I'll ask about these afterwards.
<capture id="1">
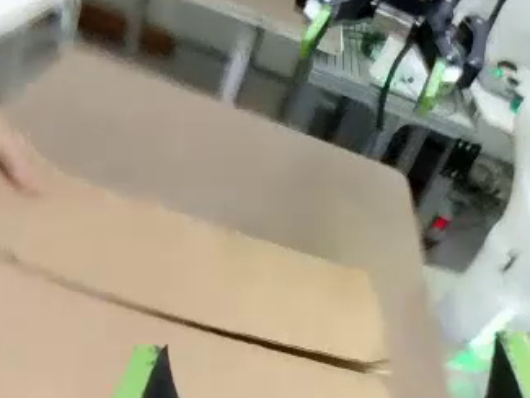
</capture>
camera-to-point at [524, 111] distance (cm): 80
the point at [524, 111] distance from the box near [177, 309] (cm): 63
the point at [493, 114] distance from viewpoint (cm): 181
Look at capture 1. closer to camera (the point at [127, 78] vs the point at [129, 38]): point at [127, 78]
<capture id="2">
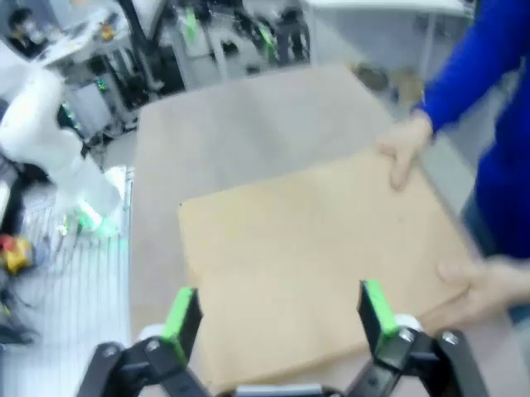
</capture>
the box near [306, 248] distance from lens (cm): 35
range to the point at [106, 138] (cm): 211
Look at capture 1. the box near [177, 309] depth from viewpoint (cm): 40
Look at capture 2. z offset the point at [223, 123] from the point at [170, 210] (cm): 13
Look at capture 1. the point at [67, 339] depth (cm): 34
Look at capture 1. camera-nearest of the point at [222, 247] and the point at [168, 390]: point at [168, 390]
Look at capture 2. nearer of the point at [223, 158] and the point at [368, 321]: point at [368, 321]
